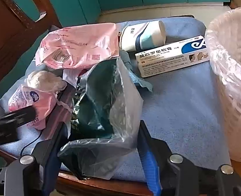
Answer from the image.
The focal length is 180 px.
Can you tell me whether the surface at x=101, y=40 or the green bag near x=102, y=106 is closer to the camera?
green bag near x=102, y=106
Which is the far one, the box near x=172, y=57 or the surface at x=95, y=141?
box near x=172, y=57
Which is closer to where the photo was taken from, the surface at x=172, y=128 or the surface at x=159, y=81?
surface at x=172, y=128
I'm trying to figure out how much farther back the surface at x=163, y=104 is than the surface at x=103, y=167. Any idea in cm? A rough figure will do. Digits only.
14
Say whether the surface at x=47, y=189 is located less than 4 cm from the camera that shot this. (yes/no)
No.
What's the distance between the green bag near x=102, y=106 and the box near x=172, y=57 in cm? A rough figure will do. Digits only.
21
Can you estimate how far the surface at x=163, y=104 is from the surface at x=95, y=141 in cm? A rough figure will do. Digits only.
17
